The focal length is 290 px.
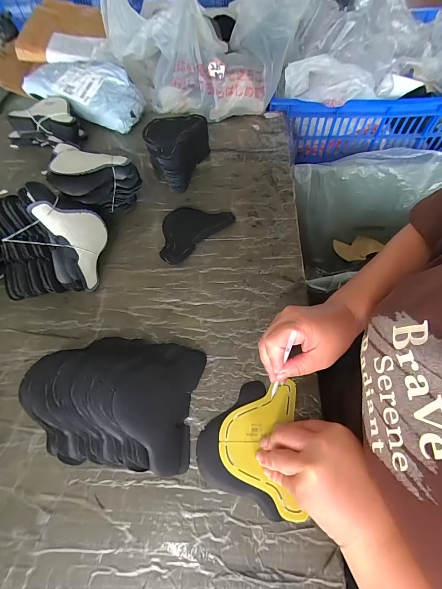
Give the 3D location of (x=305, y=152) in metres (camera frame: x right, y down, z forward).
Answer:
(0.227, -0.383, 0.777)

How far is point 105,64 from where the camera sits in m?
0.621

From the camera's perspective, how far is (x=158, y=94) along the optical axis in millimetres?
658

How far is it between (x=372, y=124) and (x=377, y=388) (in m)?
0.684

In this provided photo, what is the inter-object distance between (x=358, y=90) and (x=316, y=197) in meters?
0.238

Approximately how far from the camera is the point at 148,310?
0.433 meters

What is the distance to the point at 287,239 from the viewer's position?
1.563 ft

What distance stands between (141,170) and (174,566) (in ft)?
1.980

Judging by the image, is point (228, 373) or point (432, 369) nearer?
point (432, 369)

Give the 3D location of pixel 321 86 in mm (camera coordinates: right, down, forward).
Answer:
(206, -427, 589)

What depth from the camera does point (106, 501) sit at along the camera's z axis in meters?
0.322

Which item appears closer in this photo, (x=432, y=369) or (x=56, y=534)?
(x=432, y=369)

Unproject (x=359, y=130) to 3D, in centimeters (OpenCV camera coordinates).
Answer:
(33.7, -40.1, 70.1)

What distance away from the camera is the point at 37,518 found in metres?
0.319

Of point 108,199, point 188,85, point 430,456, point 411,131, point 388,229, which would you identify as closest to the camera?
point 430,456

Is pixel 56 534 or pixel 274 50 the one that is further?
pixel 274 50

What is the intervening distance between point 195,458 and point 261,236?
333 mm

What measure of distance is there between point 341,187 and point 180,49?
461 mm

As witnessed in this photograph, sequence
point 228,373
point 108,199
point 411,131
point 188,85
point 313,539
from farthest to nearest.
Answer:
point 411,131, point 188,85, point 108,199, point 228,373, point 313,539

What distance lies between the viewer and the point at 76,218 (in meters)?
0.426

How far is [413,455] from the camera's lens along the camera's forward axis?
0.208m

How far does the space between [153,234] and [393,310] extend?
37.9 cm

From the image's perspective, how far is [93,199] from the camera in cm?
46.2
